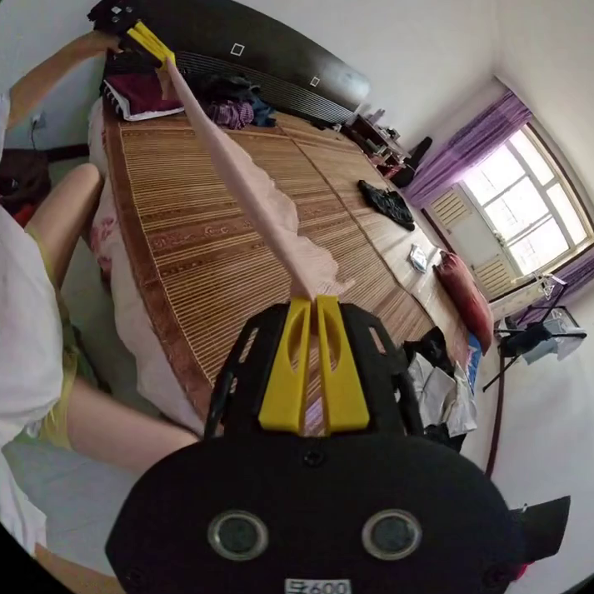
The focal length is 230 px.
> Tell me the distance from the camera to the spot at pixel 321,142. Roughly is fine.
Close to 1.7 m.
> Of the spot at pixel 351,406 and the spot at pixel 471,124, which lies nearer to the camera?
That's the spot at pixel 351,406.
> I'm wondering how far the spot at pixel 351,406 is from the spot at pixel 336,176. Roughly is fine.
1.7 m or so.
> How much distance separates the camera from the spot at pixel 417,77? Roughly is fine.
Its depth is about 1.9 m.
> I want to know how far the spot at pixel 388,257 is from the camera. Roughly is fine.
Approximately 1.3 m.
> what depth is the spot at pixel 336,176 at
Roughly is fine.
I'd estimate 1.5 m.
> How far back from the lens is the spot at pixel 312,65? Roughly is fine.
It's roughly 1.3 m from the lens.
